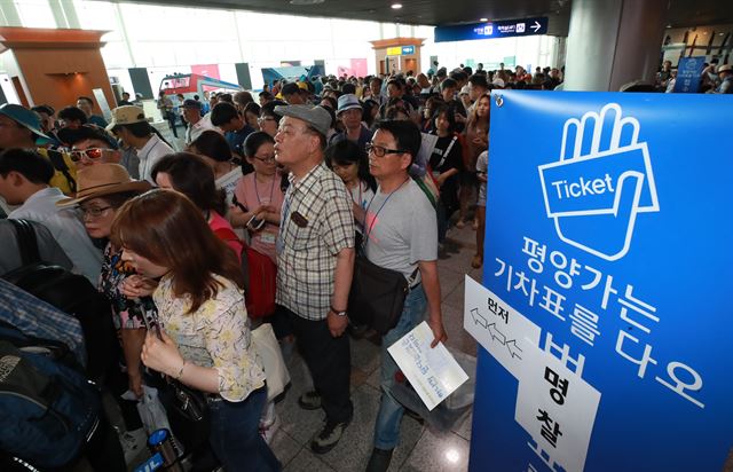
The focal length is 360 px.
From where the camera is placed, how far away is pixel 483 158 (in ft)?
11.2

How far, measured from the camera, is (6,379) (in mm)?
1190

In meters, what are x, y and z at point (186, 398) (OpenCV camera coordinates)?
(-0.74, 0.66, 1.46)

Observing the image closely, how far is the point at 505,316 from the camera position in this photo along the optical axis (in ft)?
3.93

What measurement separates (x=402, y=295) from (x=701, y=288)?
1143 mm

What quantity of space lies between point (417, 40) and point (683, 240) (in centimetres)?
2284

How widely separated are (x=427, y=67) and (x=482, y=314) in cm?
3103

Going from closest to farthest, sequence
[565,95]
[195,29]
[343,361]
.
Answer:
1. [565,95]
2. [343,361]
3. [195,29]

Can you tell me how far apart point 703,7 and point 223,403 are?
17370mm

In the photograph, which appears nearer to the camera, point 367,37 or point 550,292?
point 550,292

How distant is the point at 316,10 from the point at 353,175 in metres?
9.03

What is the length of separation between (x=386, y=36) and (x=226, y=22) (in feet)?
43.6

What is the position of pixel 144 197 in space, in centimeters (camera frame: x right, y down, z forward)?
(-78, -13, 126)

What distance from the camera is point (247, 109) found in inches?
185

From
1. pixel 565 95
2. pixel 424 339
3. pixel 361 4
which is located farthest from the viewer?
pixel 361 4

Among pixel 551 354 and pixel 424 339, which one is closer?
pixel 551 354

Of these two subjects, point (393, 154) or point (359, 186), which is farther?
point (359, 186)

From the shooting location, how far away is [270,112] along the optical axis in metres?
3.62

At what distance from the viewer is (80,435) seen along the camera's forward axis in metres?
1.40

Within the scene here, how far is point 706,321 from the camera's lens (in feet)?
2.34

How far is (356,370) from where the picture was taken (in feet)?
8.89

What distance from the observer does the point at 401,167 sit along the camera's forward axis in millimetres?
1727

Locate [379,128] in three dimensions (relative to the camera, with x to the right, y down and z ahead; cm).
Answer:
(6, -53, 177)
